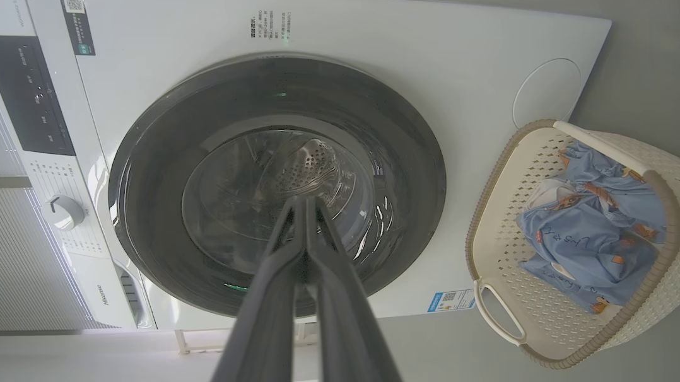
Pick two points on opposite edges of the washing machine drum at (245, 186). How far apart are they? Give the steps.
Actual span ≈ 44.2 cm
Edge pixels: (114, 207), (441, 155)
Span in pixels = √((441 − 114)² + (207 − 155)²) = 331 px
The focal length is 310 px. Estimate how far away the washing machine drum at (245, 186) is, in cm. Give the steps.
Distance = focal length × actual span / span in pixels = 310 × 44.2 / 331 = 41.4 cm
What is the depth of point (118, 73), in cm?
37.1
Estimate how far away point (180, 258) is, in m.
0.496
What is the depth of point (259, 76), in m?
0.335
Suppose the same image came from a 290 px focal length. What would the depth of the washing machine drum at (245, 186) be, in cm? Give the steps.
Distance = focal length × actual span / span in pixels = 290 × 44.2 / 331 = 38.7 cm
